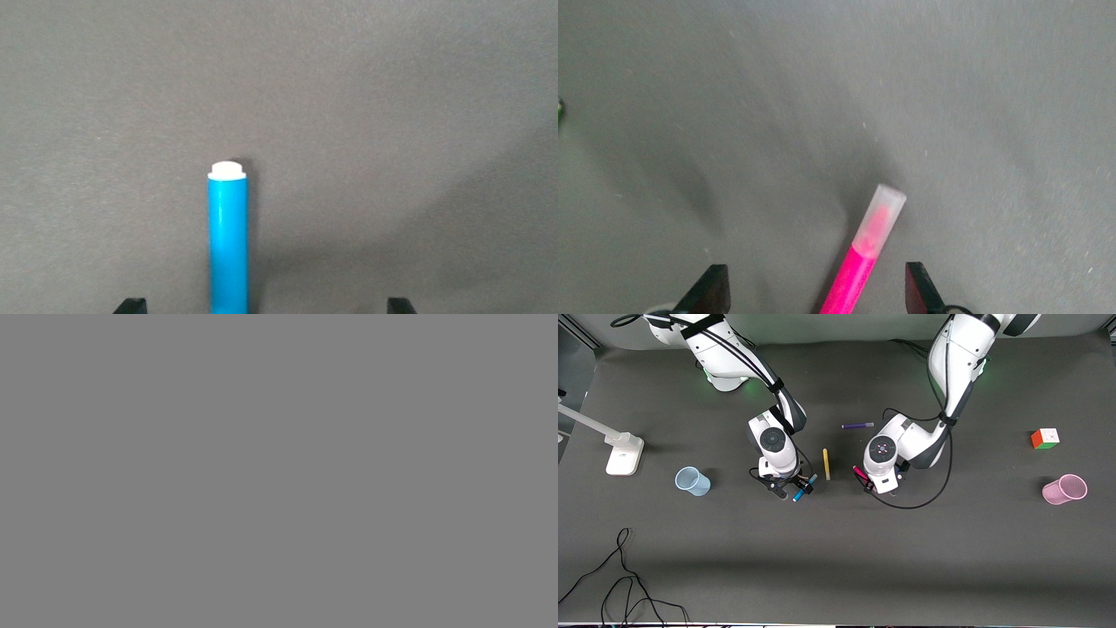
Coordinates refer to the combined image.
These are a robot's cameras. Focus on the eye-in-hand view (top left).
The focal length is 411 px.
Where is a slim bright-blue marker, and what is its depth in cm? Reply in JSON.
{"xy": [229, 284], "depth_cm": 16.7}
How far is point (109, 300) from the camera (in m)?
0.18
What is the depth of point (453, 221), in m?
0.17
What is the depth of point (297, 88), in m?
0.17
